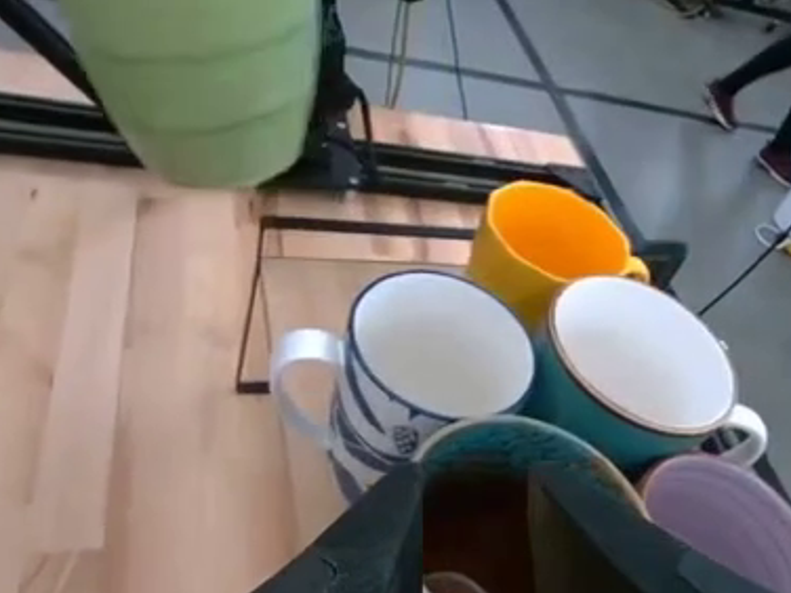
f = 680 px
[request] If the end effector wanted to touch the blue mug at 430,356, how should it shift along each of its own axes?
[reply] You'd move 6 mm left, 41 mm down and 180 mm forward.
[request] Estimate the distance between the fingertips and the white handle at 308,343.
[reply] I'd put it at 195 mm.
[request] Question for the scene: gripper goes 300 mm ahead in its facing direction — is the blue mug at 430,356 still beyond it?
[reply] No.
